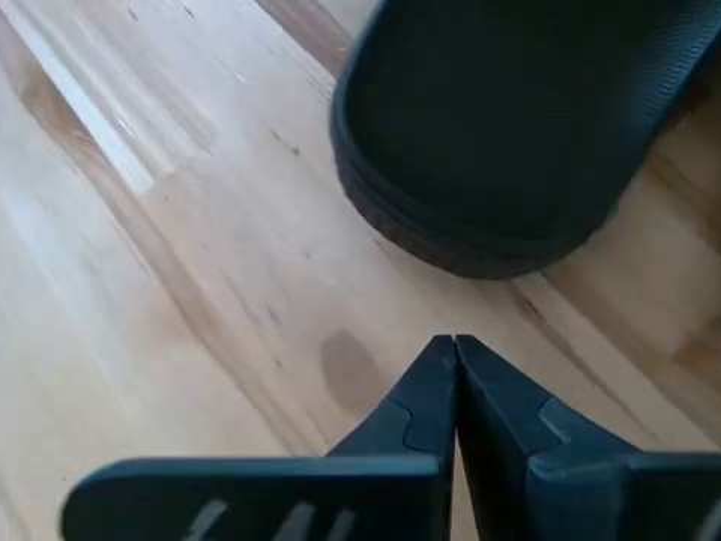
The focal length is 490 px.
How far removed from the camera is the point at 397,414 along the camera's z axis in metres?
0.068

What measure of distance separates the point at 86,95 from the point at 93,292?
91 mm

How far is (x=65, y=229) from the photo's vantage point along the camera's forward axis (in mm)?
199

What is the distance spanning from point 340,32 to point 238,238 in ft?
0.307

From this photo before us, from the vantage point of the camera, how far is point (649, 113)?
122 mm

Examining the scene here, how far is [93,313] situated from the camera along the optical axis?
184 mm

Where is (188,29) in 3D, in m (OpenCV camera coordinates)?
(-0.074, -0.104, 0.217)

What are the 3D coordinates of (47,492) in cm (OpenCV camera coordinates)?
(-10.1, 7.2, 16.7)

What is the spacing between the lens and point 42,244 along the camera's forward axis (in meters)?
0.200

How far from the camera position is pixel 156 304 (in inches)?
7.06

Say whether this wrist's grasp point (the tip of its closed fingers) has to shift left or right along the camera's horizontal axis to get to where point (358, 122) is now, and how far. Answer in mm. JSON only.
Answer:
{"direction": "left", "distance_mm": 22}

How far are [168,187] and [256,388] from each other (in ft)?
0.285

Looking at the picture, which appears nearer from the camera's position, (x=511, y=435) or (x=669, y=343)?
(x=511, y=435)

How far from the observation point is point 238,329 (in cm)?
16.9

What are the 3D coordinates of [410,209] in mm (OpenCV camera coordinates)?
(13, -16, 124)

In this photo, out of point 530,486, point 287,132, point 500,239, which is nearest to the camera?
point 530,486

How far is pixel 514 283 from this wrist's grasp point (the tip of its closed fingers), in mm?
53

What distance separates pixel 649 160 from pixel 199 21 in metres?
0.192

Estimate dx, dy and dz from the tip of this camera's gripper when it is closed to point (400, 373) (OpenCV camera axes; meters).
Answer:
(-0.009, 0.013, 0.043)

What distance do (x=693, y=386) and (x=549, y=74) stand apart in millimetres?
97

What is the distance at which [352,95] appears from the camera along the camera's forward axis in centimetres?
12.7

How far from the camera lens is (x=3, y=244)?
204mm

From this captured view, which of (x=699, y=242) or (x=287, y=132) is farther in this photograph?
(x=287, y=132)

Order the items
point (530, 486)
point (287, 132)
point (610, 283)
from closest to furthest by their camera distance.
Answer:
1. point (530, 486)
2. point (610, 283)
3. point (287, 132)

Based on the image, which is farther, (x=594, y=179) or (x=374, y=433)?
(x=594, y=179)

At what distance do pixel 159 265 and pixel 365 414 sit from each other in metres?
0.094

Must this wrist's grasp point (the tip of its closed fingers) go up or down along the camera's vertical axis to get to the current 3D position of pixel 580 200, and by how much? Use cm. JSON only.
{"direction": "up", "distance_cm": 3.7}
